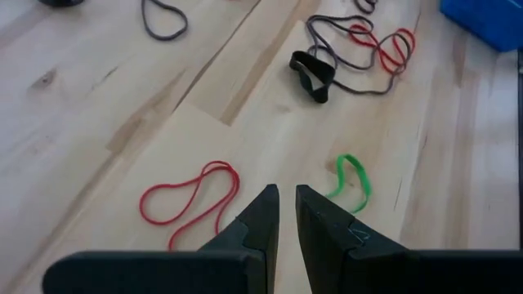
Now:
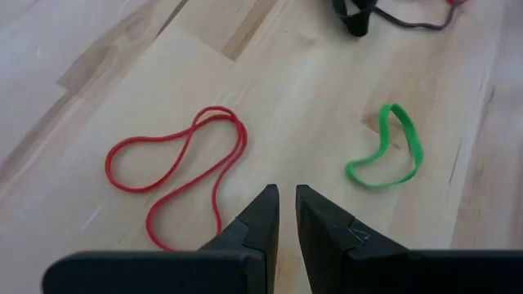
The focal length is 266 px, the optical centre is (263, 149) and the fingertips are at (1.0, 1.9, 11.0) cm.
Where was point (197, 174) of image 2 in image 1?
[204, 210]
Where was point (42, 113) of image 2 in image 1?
[95, 169]
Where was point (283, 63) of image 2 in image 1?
[265, 126]
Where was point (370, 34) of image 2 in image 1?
[330, 101]
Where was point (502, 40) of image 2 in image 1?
[431, 100]
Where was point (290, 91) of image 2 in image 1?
[270, 146]
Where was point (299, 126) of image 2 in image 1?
[277, 172]
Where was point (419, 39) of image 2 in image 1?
[367, 102]
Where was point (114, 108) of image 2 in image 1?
[145, 163]
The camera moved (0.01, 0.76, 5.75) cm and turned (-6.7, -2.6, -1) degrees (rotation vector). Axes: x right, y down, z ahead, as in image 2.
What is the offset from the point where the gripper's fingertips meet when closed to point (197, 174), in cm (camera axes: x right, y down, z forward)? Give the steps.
In image 1: (204, 210)
Lens distortion: small
With the camera's turn undone = (204, 210) rotated by (6.7, 2.6, 1) degrees = (217, 177)
Disparity in x = 217 - 197 = 20 px
Pixels from centre = 217 - 263 = -46 px
Depth = (focal length × move right - pixels from centre × move ahead) / disparity = (266 × 0.01 - (-46) × 5.75) / 20 = (2.66 - (-264.5)) / 20 = 267.16 / 20 = 13.4 cm
Right of the camera = (x - centre x) × depth / focal length = (197 - 263) × 13.4 / 266 = -3.3 cm
Down from the camera = (y - centre y) × depth / focal length = (174 - 149) × 13.4 / 266 = 1.3 cm
From the fingertips = (right, down, depth) - fingertips = (-3.3, 1.3, 13.4) - (1.0, 1.9, 11.0) = (-4.3, -0.6, 2.4) cm
Is that point where the fingertips would close? no
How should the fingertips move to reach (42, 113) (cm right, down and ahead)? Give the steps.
In image 1: (95, 169)
Lens distortion: small
With the camera's turn undone = (95, 169) rotated by (6.7, 2.6, 1) degrees = (112, 135)
Disparity in x = 112 - 42 = 70 px
Pixels from centre = 112 - 263 = -151 px
Depth = (focal length × move right - pixels from centre × move ahead) / disparity = (266 × 0.01 - (-151) × 5.75) / 70 = (2.66 - (-868.25)) / 70 = 870.91 / 70 = 12.4 cm
Right of the camera ≈ -10.5 cm
Down from the camera ≈ -1.7 cm
From the fingertips = (right, down, depth) - fingertips = (-10.5, -1.7, 12.4) - (1.0, 1.9, 11.0) = (-11.5, -3.6, 1.4) cm
Is that point where the fingertips would close? no
